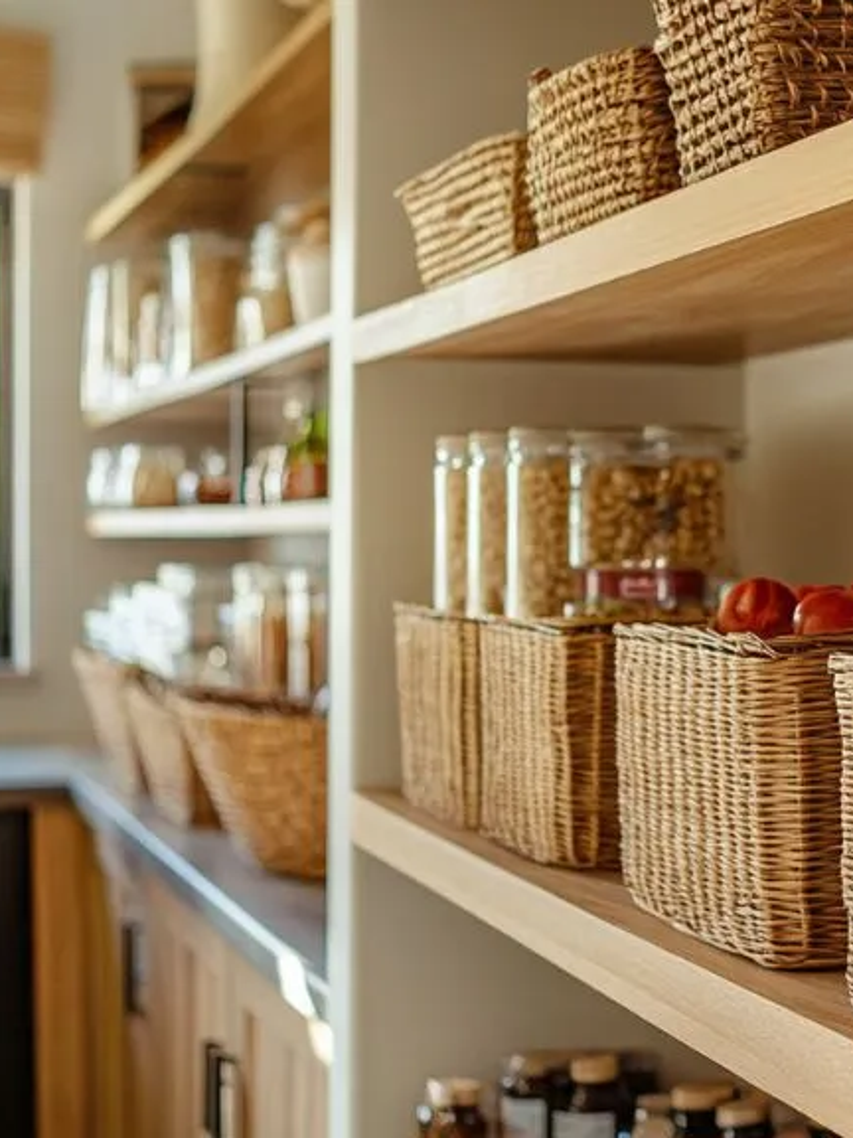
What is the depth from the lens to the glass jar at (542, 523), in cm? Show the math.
Edges: (541, 428), (538, 618)
Physical span across the view ≈ 16.3 cm
Apparent span = √((541 - 538)² + (618 - 428)²) = 190 px
Focal length ≈ 2000 px
Distance from the camera = focal length × physical span / apparent span = 2000 × 16.3 / 190 = 171.6 cm
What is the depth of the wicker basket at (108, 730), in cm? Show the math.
Edges: (92, 649), (137, 796)
Physical span across the view ≈ 25.8 cm
Apparent span = √((137 - 92)² + (796 - 649)²) = 154 px
Distance from the camera = focal length × physical span / apparent span = 2000 × 25.8 / 154 = 335.1 cm
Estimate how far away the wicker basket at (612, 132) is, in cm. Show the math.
Edges: (600, 53), (600, 221)
Physical span across the view ≈ 11.2 cm
Apparent span = 221 - 53 = 168 px
Distance from the camera = focal length × physical span / apparent span = 2000 × 11.2 / 168 = 133.3 cm
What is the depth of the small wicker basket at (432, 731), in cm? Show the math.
Edges: (436, 609), (439, 821)
Physical span across the view ≈ 18.2 cm
Apparent span = √((439 - 436)² + (821 - 609)²) = 212 px
Distance from the camera = focal length × physical span / apparent span = 2000 × 18.2 / 212 = 171.7 cm
